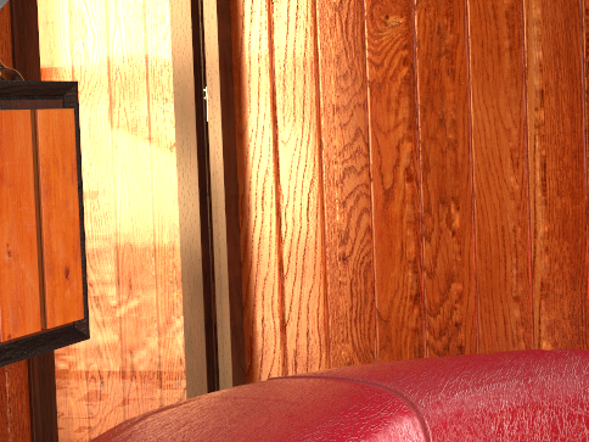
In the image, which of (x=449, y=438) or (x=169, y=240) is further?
(x=169, y=240)

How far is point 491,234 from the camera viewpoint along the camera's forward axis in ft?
7.54

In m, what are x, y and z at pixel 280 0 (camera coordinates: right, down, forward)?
(-0.03, -0.51, 2.47)

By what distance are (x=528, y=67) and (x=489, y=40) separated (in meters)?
0.10

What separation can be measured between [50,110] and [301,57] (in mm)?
1034

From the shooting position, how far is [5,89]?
1.47 metres

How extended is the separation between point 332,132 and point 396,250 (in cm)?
30

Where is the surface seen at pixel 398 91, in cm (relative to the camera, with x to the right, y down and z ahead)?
(23, -28, 236)

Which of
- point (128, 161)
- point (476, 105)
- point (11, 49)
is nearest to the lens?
point (11, 49)

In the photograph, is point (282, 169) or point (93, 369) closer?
point (282, 169)

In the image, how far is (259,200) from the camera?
2553 mm

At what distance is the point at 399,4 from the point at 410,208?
0.45m

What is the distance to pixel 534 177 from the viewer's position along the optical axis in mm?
2239

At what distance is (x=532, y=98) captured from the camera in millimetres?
2222

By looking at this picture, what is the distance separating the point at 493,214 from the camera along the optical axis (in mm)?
2290

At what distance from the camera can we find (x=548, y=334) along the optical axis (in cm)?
226

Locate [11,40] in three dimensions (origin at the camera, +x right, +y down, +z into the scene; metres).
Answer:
(-0.50, -0.32, 1.89)

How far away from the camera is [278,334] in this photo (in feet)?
8.43

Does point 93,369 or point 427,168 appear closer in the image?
point 427,168

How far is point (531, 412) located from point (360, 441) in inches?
6.6

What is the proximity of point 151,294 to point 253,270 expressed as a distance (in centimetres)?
26

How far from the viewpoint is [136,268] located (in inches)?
104

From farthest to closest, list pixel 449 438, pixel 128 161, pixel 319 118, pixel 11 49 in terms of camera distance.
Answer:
1. pixel 128 161
2. pixel 319 118
3. pixel 11 49
4. pixel 449 438
